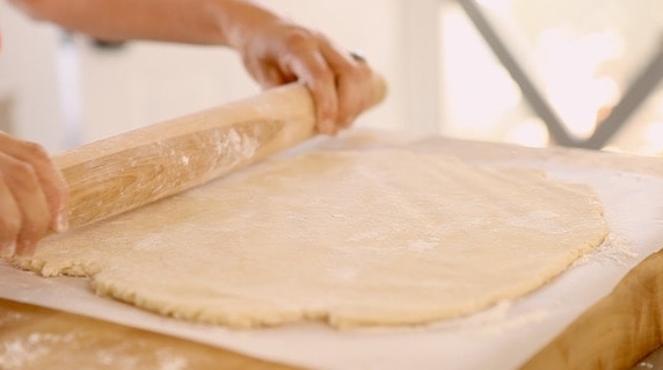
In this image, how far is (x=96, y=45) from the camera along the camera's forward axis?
2.73 meters

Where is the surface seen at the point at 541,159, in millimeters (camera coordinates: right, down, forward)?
(274, -33, 1348)

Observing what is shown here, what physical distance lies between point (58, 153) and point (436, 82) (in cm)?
284

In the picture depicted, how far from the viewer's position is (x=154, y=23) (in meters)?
1.61

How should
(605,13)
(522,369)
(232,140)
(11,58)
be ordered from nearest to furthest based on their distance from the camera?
1. (522,369)
2. (232,140)
3. (11,58)
4. (605,13)

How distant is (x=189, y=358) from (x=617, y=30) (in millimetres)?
3044

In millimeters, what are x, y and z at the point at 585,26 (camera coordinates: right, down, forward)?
(891, -556, 3627)

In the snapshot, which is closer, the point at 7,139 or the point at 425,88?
the point at 7,139

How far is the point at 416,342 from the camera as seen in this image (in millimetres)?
804

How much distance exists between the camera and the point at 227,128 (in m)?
1.25

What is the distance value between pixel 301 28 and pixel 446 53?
247 cm

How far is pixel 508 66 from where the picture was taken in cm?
370

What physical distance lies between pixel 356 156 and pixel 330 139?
141 mm

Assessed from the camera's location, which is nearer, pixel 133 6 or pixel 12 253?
pixel 12 253

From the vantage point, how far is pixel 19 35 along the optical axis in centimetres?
269

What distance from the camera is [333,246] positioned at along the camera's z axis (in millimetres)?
997

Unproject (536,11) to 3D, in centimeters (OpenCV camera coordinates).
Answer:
(74, -63, 373)

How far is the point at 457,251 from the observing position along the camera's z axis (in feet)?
3.20

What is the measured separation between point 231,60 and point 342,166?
5.99 feet

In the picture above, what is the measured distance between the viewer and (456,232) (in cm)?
103

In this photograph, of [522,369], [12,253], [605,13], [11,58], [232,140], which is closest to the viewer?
[522,369]

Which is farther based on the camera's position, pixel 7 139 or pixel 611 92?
pixel 611 92

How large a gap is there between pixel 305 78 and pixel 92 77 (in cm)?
145
